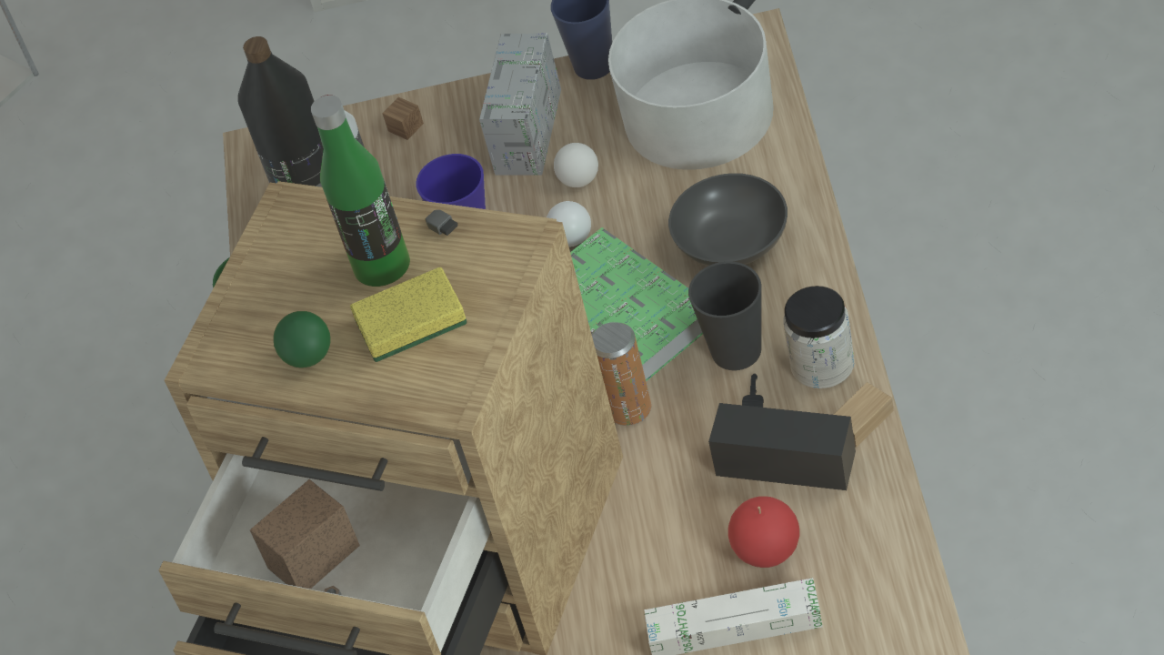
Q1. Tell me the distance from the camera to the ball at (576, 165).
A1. 302 cm.

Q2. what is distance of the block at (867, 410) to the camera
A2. 272 cm.

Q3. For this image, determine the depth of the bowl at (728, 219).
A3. 298 cm.

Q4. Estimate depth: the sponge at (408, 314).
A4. 239 cm.

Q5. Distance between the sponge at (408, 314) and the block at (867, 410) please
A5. 61 cm.

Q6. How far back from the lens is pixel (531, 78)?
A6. 305 cm.

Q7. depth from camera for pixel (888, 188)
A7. 394 cm.

